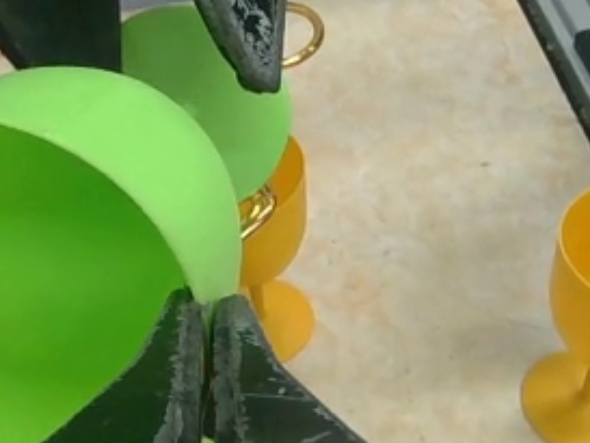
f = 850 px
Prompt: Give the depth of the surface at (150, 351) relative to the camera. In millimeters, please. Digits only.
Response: 114

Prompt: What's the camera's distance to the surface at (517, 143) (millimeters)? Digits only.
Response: 709

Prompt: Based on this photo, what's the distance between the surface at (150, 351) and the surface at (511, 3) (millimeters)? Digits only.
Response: 780

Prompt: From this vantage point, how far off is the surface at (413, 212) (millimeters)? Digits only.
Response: 670

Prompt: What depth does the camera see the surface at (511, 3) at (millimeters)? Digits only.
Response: 826

